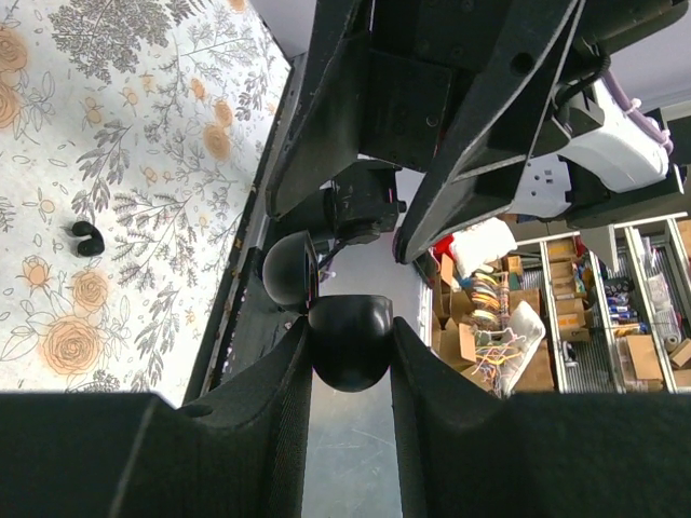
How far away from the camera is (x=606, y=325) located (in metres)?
3.591

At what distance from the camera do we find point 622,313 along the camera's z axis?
3.659 m

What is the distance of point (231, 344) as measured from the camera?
46.2 cm

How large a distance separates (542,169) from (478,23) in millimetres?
361

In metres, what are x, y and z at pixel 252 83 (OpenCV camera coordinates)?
(-0.115, -0.217, 0.579)

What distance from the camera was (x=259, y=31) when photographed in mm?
615

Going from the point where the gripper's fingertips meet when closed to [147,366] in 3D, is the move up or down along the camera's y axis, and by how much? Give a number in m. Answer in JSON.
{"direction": "down", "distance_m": 0.065}

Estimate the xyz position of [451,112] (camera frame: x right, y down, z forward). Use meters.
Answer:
(0.047, -0.065, 0.204)

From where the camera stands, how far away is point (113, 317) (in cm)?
35.5

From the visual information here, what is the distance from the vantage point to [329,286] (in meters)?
0.660

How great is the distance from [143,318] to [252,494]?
354 millimetres

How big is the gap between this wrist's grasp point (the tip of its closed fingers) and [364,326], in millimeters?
28

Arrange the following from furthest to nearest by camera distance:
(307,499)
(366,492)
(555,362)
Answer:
(555,362)
(366,492)
(307,499)

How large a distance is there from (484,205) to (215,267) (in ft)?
1.072

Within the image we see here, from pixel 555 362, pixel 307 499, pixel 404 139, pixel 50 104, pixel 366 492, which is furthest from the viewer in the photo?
pixel 555 362

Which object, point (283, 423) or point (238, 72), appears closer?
point (283, 423)

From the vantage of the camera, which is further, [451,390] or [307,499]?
[307,499]

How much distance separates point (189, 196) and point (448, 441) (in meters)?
0.434

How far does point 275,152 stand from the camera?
597 millimetres

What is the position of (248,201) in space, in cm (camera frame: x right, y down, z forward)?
(-10.9, -6.5, 53.0)

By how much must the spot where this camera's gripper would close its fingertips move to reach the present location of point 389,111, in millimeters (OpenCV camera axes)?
(18, -89, 67)

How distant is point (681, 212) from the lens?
3.879m

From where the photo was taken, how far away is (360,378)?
0.123 m

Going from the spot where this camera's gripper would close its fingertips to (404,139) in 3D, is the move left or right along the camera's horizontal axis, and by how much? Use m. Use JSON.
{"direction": "right", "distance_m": 0.025}

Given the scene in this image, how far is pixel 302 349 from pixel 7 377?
0.859 ft

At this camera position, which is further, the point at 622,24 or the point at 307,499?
the point at 307,499

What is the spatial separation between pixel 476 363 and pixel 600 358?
4.096 feet
